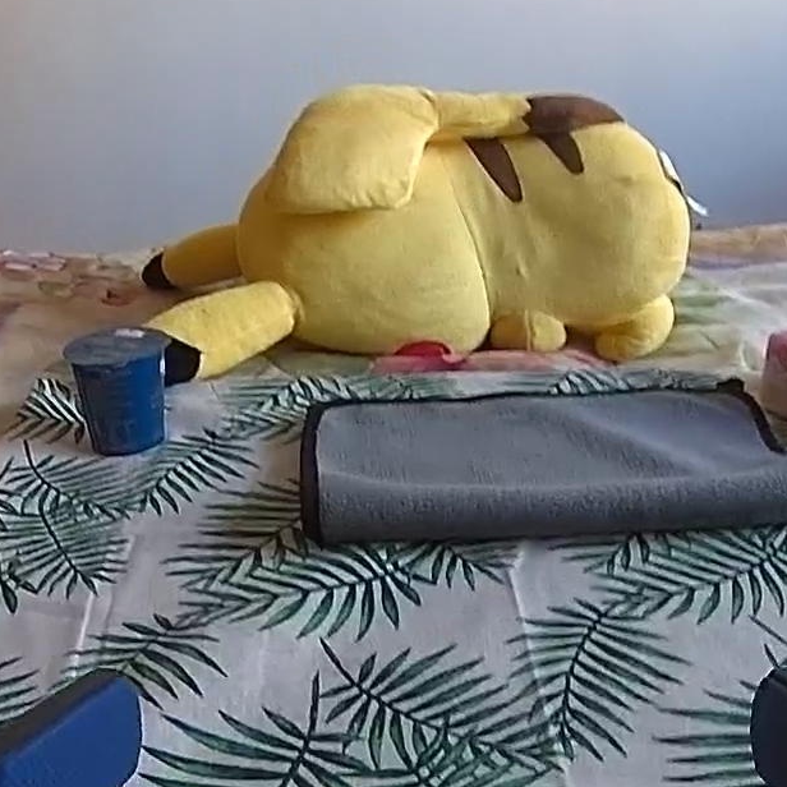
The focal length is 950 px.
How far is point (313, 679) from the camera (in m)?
0.380
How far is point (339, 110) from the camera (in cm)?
71.2
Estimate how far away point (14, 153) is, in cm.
163.2
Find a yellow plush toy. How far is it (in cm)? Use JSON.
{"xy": [454, 222], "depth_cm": 73.9}
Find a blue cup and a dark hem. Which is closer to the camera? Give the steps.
Blue cup: at (116, 389), depth ≈ 53.8 cm
Dark hem: at (312, 484), depth ≈ 47.3 cm
Compare the depths: 47.3 < 53.8
Closer to the camera: dark hem
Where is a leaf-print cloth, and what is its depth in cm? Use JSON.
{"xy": [443, 657], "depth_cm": 39.2}
